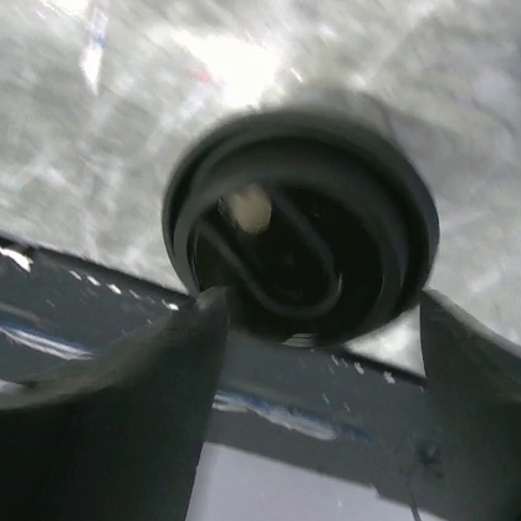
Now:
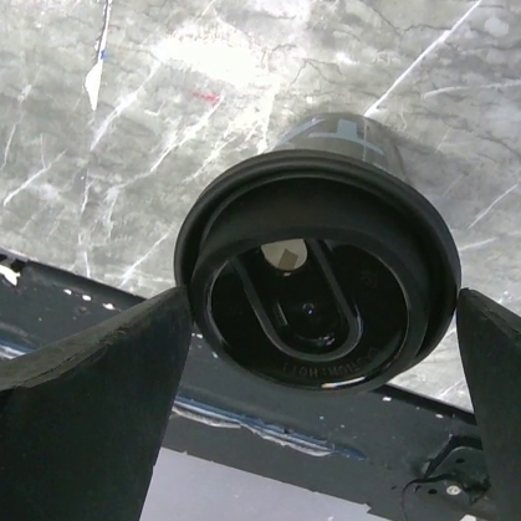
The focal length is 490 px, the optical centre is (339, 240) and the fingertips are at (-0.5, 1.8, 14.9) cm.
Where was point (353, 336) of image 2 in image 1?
[332, 292]
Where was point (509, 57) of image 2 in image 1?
[491, 26]
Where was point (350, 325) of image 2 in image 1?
[329, 279]
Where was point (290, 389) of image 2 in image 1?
[278, 350]
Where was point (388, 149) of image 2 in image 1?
[380, 122]
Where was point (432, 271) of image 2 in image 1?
[409, 227]
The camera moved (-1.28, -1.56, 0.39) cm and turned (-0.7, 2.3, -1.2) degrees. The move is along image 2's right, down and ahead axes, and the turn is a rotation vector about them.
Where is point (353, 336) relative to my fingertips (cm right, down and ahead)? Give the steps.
Match in image 1: (332, 292)
Lens distortion: small
Corrected for the turn = (332, 292) rotated by (0.7, -2.3, 1.2) degrees = (311, 286)
Shift in y = 286 - 336 = -50 px
Pixels from centre = 286 - 240 = 46 px
Depth = (focal length * move down - pixels from centre * move ahead) / shift = (490 * (-1.56) - 46 * 0.39) / (-50) = (-764.4 - 17.94) / (-50) = -782.34 / (-50) = 15.6 cm
Right of the camera = (x - centre x) * depth / focal length = (353 - 339) * 15.6 / 490 = 0.4 cm
Down from the camera = (y - centre y) * depth / focal length = (336 - 240) * 15.6 / 490 = 3.1 cm
From the fingertips = (right, down, depth) - fingertips = (0.4, 3.1, 15.6) - (-0.5, 1.8, 14.9) = (0.9, 1.3, 0.7) cm
Would closing now pinch that exact spot? maybe
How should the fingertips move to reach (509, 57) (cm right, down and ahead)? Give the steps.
Match in image 1: (491, 26)
Lens distortion: small
Corrected for the turn = (491, 26) rotated by (0.7, -2.3, 1.2) degrees = (475, 24)
Shift in x = 475 - 509 = -34 px
Pixels from centre = 475 - 339 = 136 px
Depth = (focal length * move right - pixels from centre * move ahead) / shift = (490 * (-1.28) - 136 * 0.39) / (-34) = (-627.2 - 53.04) / (-34) = -680.24 / (-34) = 20.0 cm
Right of the camera = (x - centre x) * depth / focal length = (509 - 339) * 20.0 / 490 = 6.9 cm
Down from the camera = (y - centre y) * depth / focal length = (57 - 240) * 20.0 / 490 = -7.5 cm
From the fingertips = (right, down, depth) - fingertips = (6.9, -7.5, 20.0) - (-0.5, 1.8, 14.9) = (7.4, -9.3, 5.1) cm
Would closing now pinch that exact spot? no
